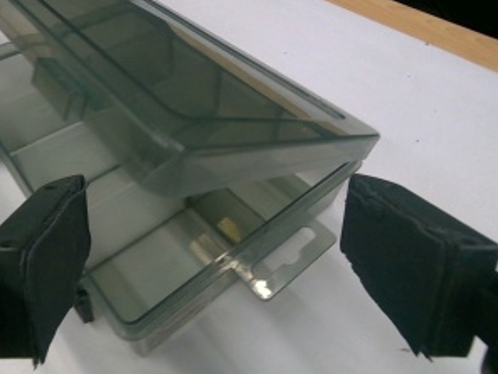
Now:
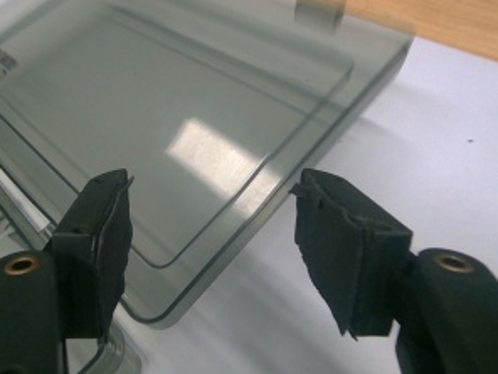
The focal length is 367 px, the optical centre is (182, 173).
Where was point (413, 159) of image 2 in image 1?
[480, 127]
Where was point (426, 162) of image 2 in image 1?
[489, 130]
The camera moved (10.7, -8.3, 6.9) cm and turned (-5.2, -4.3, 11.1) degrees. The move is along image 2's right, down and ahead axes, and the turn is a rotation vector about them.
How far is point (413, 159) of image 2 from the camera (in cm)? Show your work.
In image 1: (480, 127)
Lens distortion: small
Corrected for the turn = (480, 127) rotated by (5.2, 4.3, -11.1) degrees = (517, 23)
Parallax in y = 23 − 159 = -136 px
Pixels from centre = 23 − 173 = -150 px
Depth = (focal length × move down − pixels from centre × move ahead) ÷ parallax = (367 × (-8.3) − (-150) × 6.9) ÷ (-136) = (-3046.1 − (-1035)) ÷ (-136) = -2011.1 ÷ (-136) = 14.8 cm
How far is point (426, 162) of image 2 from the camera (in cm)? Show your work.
In image 1: (489, 130)
Lens distortion: small
Corrected for the turn = (489, 130) rotated by (5.2, 4.3, -11.1) degrees = (528, 25)
Parallax in y = 25 − 162 = -137 px
Pixels from centre = 25 − 173 = -148 px
Depth = (focal length × move down − pixels from centre × move ahead) ÷ parallax = (367 × (-8.3) − (-148) × 6.9) ÷ (-137) = (-3046.1 − (-1021.2)) ÷ (-137) = -2024.9 ÷ (-137) = 14.8 cm
